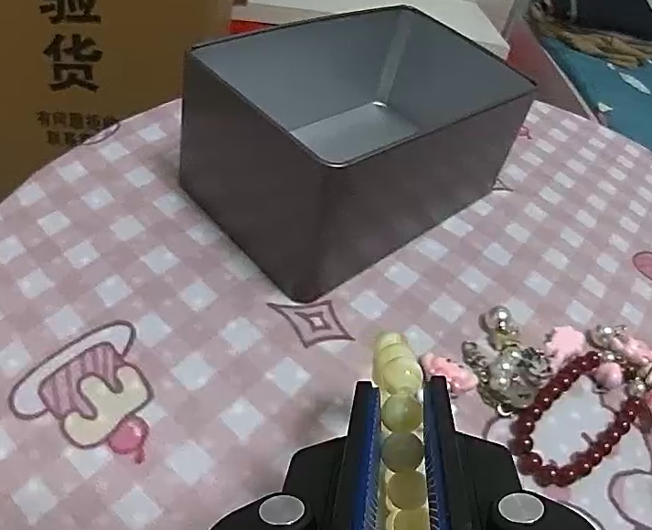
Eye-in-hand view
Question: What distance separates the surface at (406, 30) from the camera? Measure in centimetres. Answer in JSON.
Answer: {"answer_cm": 29.8}

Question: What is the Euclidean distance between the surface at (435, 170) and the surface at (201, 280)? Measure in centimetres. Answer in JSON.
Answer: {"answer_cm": 10.5}

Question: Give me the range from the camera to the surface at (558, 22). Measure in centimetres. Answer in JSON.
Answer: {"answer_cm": 127.8}

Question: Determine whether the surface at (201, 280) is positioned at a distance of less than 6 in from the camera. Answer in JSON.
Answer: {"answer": false}

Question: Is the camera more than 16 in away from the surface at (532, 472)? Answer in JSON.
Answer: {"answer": false}

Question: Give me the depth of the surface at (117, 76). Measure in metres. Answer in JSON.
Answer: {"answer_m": 0.836}

